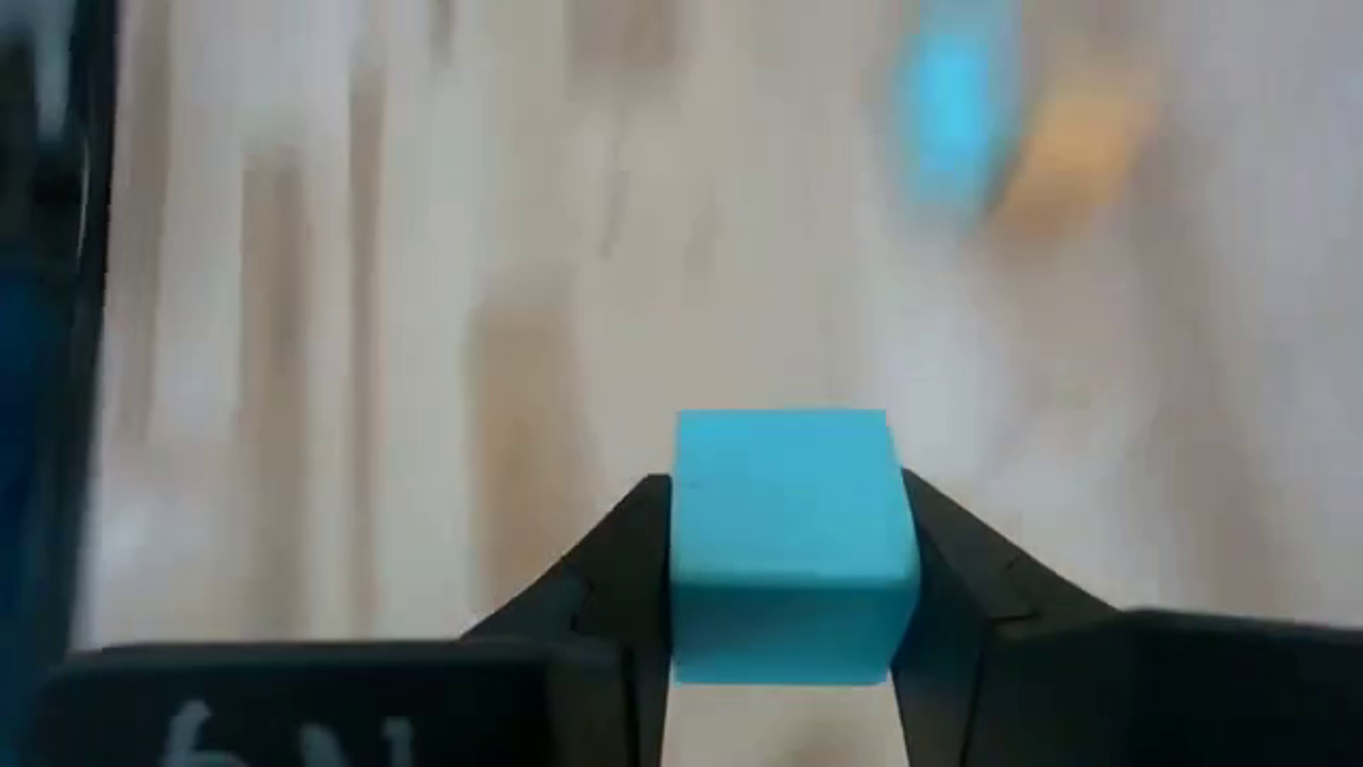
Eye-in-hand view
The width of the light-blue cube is 2.8 centimeters.
